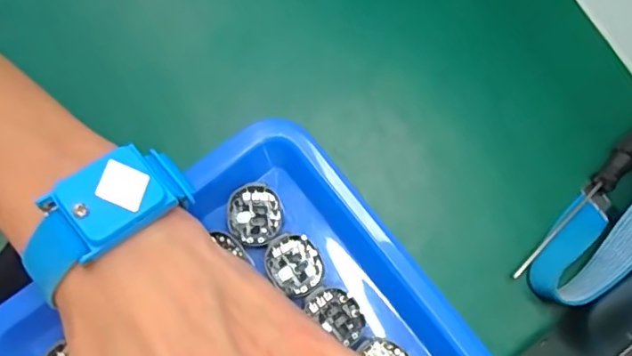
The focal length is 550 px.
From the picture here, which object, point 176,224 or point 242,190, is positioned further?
point 242,190

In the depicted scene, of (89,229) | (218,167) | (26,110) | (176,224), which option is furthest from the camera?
(218,167)

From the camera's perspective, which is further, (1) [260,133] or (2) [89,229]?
(1) [260,133]

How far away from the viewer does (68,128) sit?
0.220m

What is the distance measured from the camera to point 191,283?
0.192 meters

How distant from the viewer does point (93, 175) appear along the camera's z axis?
7.19 inches

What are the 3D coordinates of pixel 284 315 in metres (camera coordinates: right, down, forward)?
(-0.012, 0.051, 0.206)

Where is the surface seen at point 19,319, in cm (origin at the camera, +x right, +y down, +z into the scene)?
(-12.4, 5.9, 23.1)

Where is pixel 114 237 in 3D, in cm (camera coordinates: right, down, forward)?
(-6.5, 1.9, 18.0)

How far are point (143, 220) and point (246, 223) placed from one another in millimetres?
75

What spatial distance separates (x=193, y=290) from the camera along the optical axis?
0.191 m

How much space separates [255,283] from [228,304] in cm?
1.6

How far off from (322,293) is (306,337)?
0.140 feet

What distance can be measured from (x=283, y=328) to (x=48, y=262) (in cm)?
8.5

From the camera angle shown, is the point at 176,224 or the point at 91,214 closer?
the point at 91,214

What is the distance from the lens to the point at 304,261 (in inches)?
9.84

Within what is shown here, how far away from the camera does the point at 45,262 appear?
0.629 ft

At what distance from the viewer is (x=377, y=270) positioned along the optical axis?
25.4cm

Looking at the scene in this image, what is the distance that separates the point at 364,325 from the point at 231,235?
0.235 ft

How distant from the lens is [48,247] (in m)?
0.191

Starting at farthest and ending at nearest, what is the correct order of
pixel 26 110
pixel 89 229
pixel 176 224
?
pixel 26 110 > pixel 176 224 > pixel 89 229

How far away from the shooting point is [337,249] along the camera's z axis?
10.13 inches
